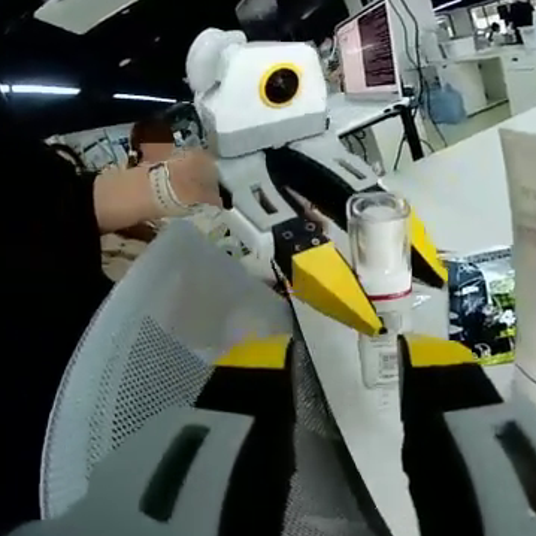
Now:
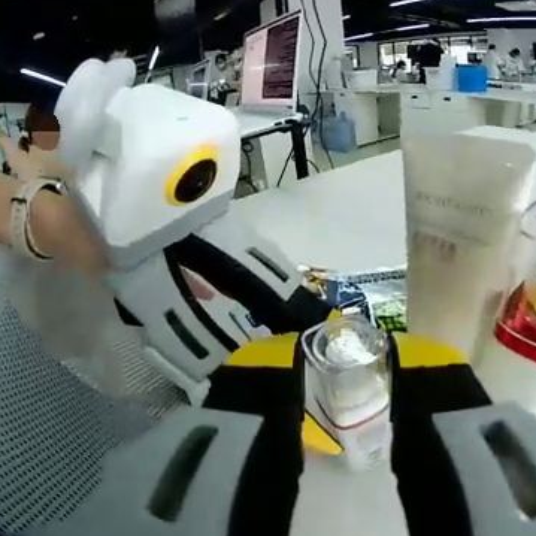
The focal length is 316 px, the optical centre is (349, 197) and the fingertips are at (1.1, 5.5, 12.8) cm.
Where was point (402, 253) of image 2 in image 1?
[510, 236]
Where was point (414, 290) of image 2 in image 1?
[520, 276]
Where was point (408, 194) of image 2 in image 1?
[510, 186]
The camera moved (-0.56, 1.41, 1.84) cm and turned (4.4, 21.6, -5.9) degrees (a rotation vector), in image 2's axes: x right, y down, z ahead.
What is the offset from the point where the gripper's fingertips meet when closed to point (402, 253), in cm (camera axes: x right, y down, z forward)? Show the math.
In image 1: (510, 236)
Lens distortion: too large to triangulate
Estimated depth ~ 37.7 cm
Right of the camera = (x - centre x) * depth / focal length = (402 - 349) * 37.7 / 316 = 6.3 cm
Down from the camera = (y - centre y) * depth / focal length = (253 - 197) * 37.7 / 316 = 6.7 cm
Offset = (right, down, depth) - fingertips = (6.3, 6.7, 37.7) - (1.1, 5.5, 12.8) = (5.2, 1.2, 24.9) cm
If I closed now, would that point be between the fingertips? no
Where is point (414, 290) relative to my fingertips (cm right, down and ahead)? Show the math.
In image 1: (520, 276)
Lens distortion: too large to triangulate
Estimated depth ~ 14.0 cm
Right of the camera ~ 3.0 cm
Down from the camera ~ 4.3 cm
Offset = (right, down, depth) - fingertips = (3.0, 4.3, 14.0) - (1.1, 5.5, 12.8) = (1.9, -1.2, 1.2) cm
If I closed now, would that point be between the fingertips? maybe
